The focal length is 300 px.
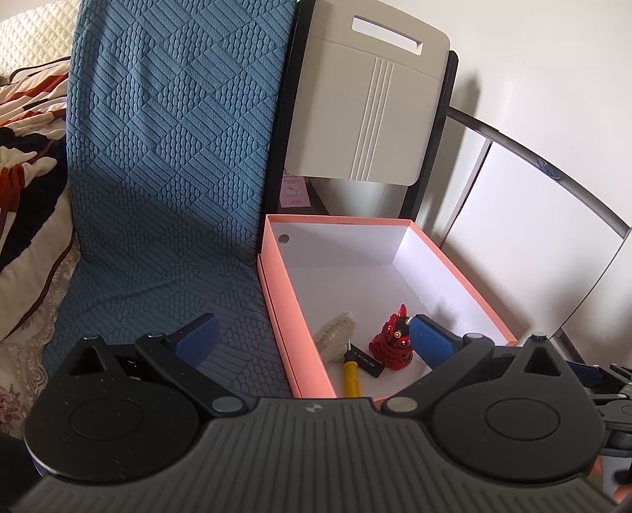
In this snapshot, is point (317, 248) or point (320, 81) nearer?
point (320, 81)

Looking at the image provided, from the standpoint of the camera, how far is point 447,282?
49.9 cm

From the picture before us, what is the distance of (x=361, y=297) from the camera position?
542 millimetres

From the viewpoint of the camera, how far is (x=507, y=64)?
0.471m

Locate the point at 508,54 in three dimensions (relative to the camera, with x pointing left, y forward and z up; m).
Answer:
(-0.440, 0.459, 0.446)

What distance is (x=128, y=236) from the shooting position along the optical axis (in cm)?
45.5

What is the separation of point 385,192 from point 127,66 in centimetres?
85.6

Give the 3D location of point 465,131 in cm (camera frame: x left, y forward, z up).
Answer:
(-36.2, 61.8, 28.6)

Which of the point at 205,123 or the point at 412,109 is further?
the point at 412,109

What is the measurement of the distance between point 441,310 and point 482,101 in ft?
1.627

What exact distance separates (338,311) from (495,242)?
375 mm

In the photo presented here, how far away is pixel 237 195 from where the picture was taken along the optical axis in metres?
0.483

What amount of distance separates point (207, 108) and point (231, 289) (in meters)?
0.299

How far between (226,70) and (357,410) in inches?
18.06

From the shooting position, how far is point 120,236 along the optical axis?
447 mm

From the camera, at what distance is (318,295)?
0.520 m

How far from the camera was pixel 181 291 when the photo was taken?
45.1 centimetres

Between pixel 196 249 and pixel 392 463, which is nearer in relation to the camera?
pixel 392 463

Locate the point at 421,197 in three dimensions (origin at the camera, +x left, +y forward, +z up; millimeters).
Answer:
(-233, 628, 113)

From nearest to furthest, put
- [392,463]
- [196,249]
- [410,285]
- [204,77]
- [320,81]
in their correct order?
[392,463], [204,77], [320,81], [196,249], [410,285]

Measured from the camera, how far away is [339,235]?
1.832 feet

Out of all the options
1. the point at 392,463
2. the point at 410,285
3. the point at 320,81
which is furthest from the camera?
the point at 410,285

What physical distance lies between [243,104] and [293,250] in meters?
0.272
